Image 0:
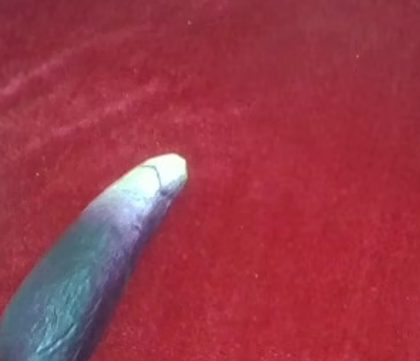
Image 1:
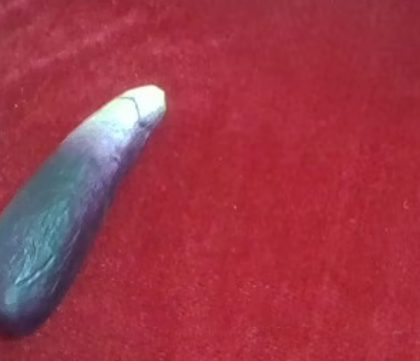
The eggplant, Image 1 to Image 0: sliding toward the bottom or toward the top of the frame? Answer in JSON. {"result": "toward the bottom"}
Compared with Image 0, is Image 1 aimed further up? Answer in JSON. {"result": "no"}
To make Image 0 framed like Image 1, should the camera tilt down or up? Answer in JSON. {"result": "down"}
